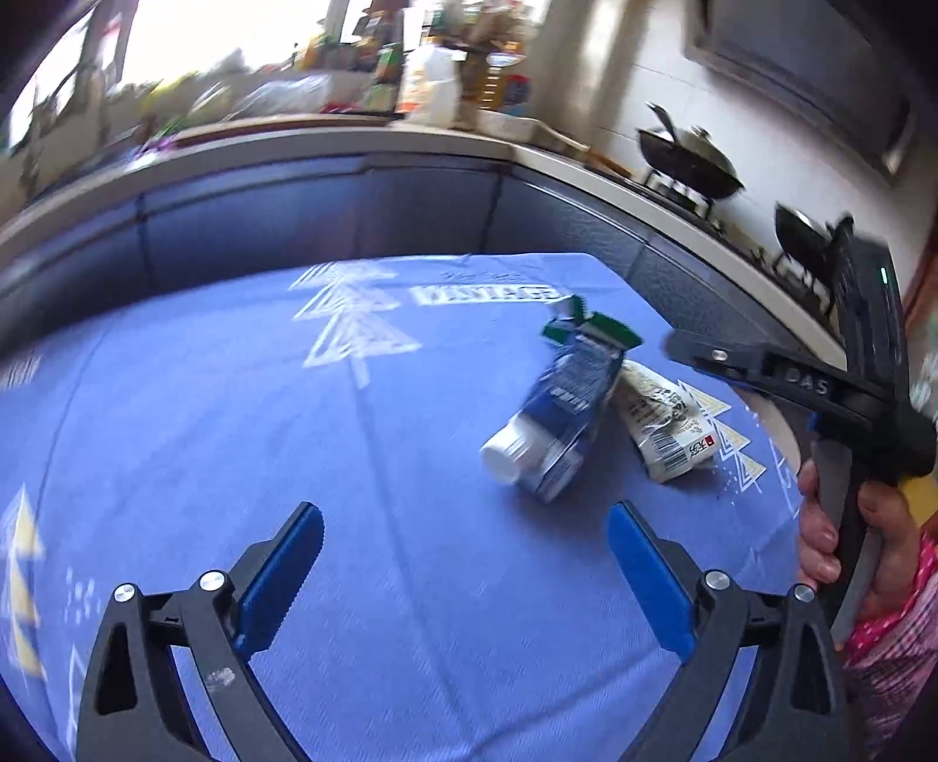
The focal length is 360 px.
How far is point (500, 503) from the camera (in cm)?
20.2
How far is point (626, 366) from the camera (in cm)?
28.6
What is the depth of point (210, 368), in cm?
21.8
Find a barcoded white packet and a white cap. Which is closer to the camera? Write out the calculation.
Barcoded white packet: pixel (675, 438), depth ≈ 24.4 cm
White cap: pixel (519, 448), depth ≈ 18.5 cm
Comparison: 18.5 < 24.4
Closer: white cap
